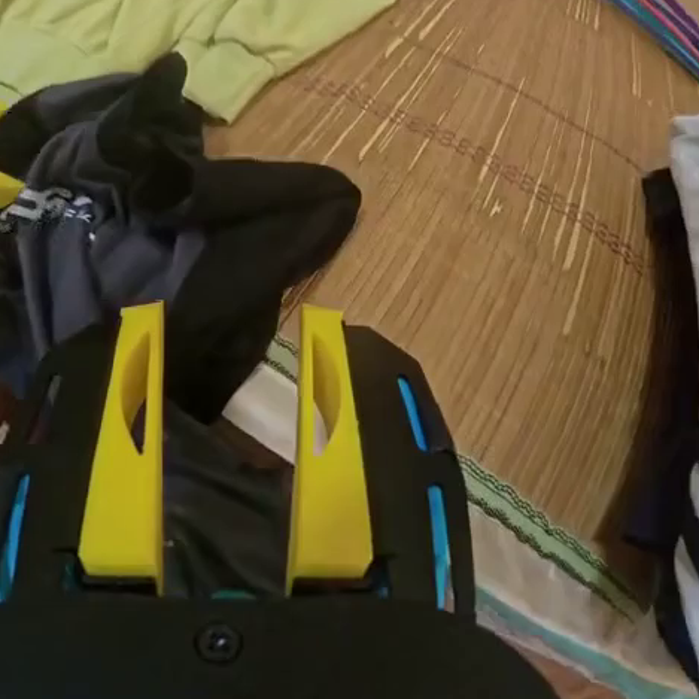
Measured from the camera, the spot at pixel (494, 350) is 248 mm away.
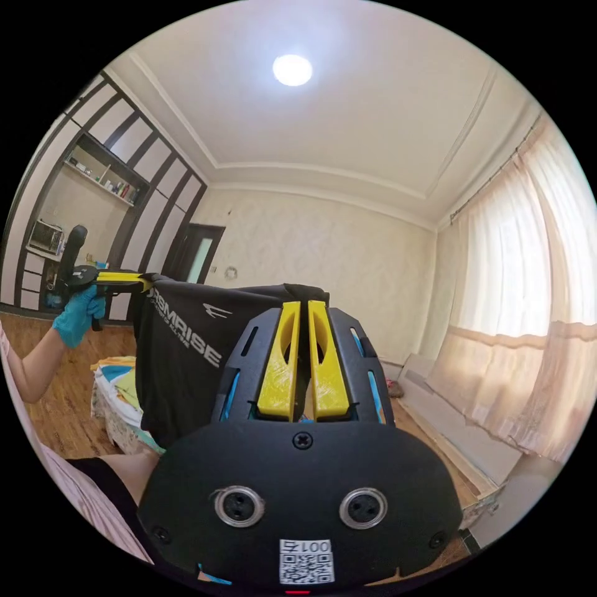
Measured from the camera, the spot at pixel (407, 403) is 1728 mm away.
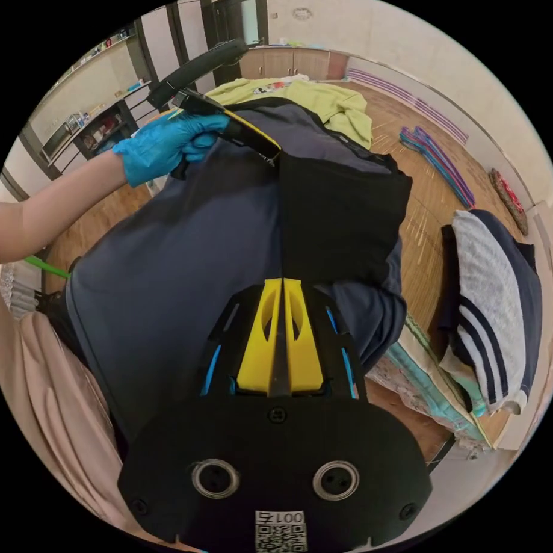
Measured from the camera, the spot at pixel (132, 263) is 205 mm away.
